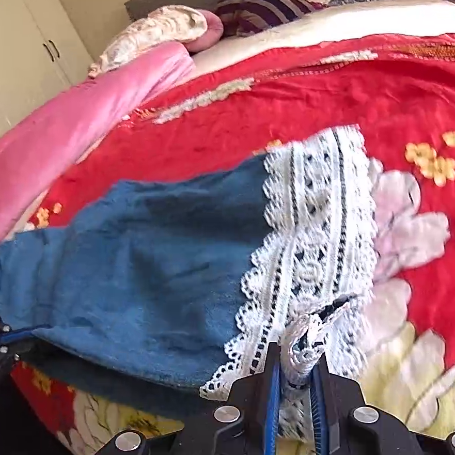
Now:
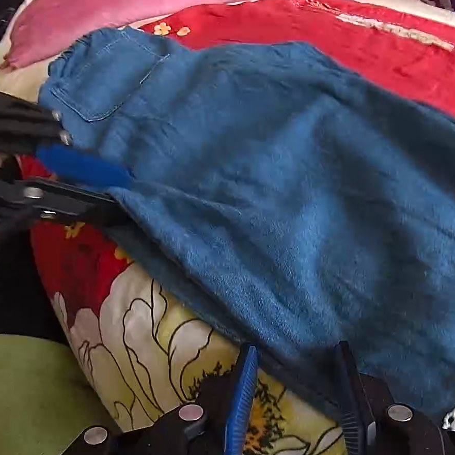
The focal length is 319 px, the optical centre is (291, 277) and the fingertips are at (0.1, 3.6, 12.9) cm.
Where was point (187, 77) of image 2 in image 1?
[60, 255]
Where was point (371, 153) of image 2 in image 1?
[157, 249]
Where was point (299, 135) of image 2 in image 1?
[121, 262]
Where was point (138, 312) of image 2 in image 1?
[89, 415]
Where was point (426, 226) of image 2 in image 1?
[190, 275]
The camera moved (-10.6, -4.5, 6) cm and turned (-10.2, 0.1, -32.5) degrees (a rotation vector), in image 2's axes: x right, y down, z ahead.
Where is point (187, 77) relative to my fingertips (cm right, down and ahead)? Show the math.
Same point in image 1: (60, 255)
Lens distortion: too large to triangulate
Estimated depth ≈ 20.5 cm
Right of the camera ≈ -8.2 cm
Down from the camera ≈ -15.7 cm
Offset = (right, down, depth) - fingertips = (-8.2, -15.7, 20.5) - (0.1, 3.6, 12.9) = (-8.3, -19.3, 7.6) cm
If I closed now, would that point be between the fingertips? no
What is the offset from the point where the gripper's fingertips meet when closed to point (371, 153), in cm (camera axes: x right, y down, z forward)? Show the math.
Same point in image 1: (157, 249)
Lens distortion: too large to triangulate
Estimated depth ≈ 15.9 cm
Right of the camera ≈ 4.3 cm
Down from the camera ≈ -6.7 cm
Offset = (right, down, depth) - fingertips = (4.3, -6.7, 15.9) - (0.1, 3.6, 12.9) = (4.2, -10.3, 3.0) cm
If I closed now, would that point be between the fingertips? no
